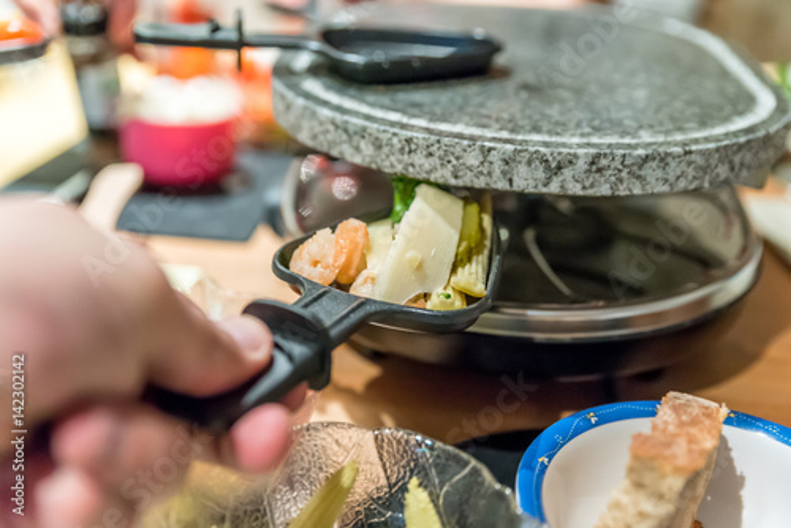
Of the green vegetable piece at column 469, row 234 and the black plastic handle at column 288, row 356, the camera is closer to the black plastic handle.
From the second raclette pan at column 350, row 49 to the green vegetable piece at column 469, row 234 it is 0.144 m.
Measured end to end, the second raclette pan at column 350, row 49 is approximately 0.170 m.
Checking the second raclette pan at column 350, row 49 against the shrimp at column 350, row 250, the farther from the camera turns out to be the second raclette pan.
